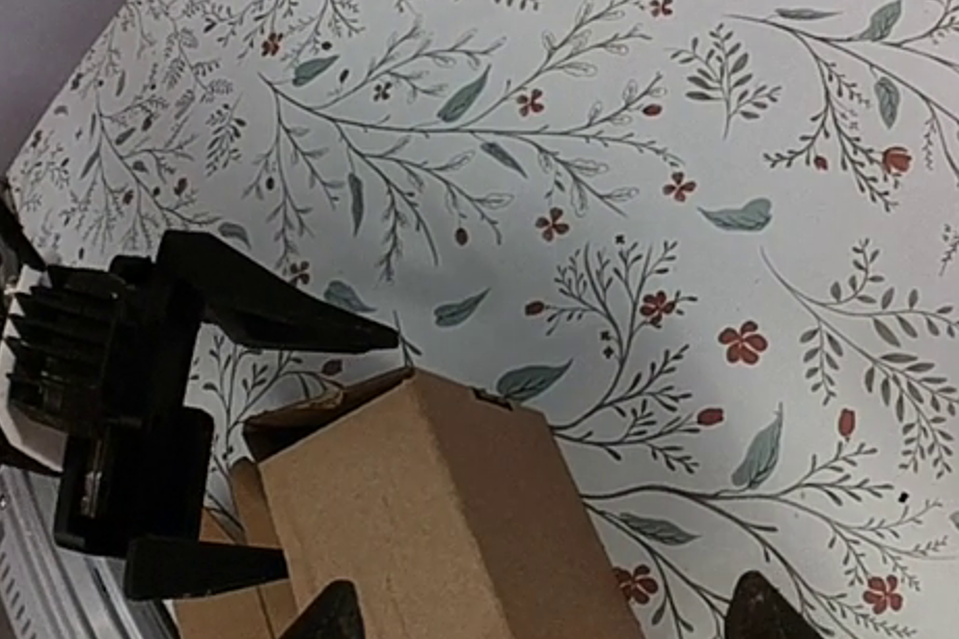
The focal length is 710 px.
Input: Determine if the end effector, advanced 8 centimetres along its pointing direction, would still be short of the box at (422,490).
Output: no
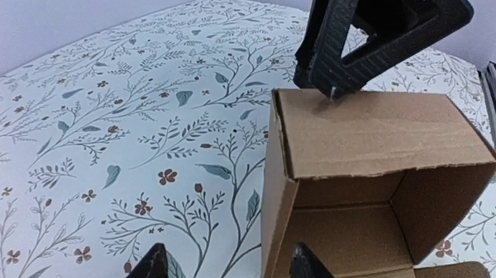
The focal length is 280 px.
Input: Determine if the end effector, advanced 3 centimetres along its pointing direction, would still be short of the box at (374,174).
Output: no
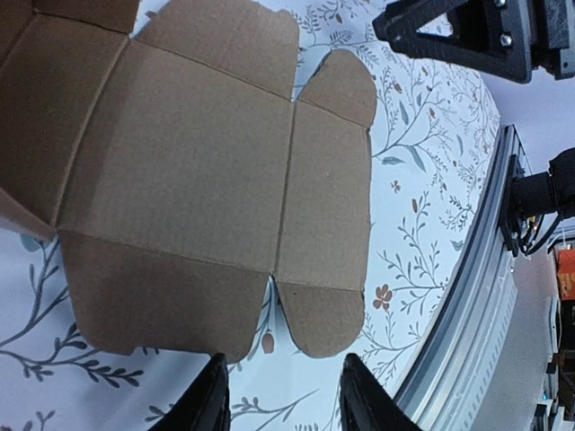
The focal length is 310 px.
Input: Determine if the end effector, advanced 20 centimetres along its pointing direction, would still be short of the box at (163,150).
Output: no
